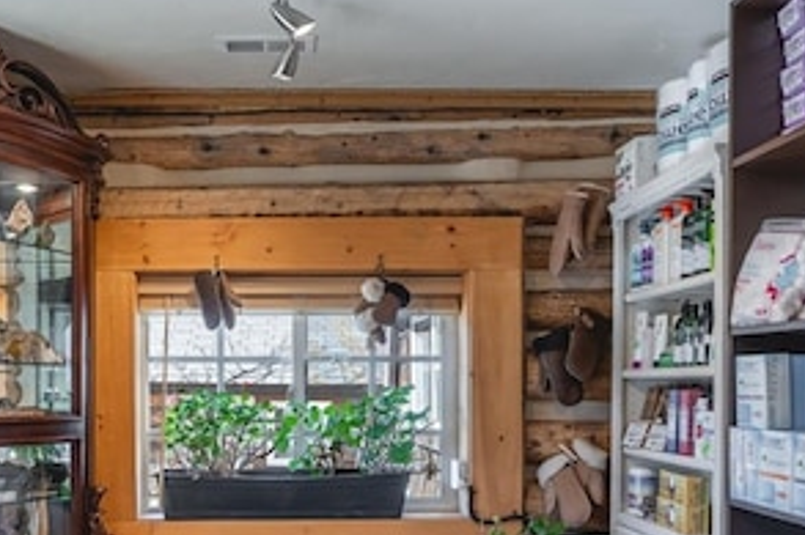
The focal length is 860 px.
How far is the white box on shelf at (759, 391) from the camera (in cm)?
229.5
